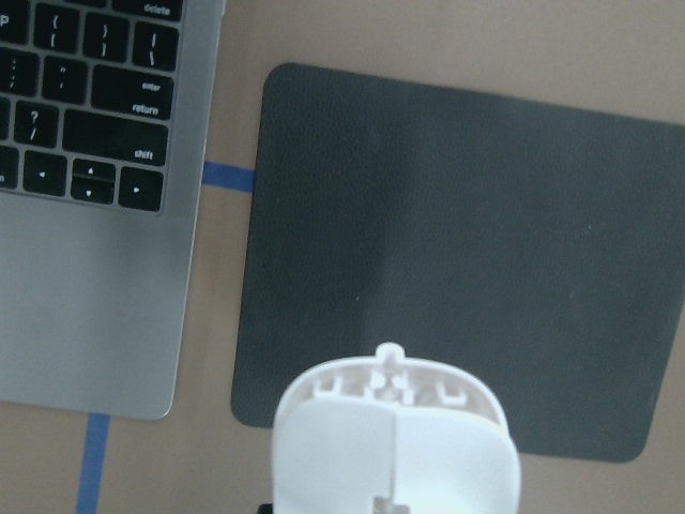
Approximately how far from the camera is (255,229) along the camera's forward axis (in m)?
0.238

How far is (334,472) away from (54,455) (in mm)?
195

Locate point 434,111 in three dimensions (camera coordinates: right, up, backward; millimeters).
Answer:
(22, 65, -234)

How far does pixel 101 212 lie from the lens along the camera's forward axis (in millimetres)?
234

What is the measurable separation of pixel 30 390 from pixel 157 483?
75 mm

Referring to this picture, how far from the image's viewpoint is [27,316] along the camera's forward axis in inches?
9.41

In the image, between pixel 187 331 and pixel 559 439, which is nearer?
pixel 187 331

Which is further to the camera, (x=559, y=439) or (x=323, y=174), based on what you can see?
(x=559, y=439)

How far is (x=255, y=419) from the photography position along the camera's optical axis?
0.842ft

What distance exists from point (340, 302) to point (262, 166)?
0.237 feet

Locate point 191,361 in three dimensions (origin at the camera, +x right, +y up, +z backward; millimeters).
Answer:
(-93, -49, -250)

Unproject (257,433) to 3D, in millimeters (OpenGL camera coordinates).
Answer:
(-64, -87, -260)

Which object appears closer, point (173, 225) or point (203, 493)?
point (173, 225)

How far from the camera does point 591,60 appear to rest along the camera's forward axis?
0.232 metres

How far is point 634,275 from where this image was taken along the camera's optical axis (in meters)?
0.255

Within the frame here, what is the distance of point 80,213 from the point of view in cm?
23.4

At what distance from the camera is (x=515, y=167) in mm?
240

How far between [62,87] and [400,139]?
148 millimetres

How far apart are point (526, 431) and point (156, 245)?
0.202 metres

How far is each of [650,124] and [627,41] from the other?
39 millimetres

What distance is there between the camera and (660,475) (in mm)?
277
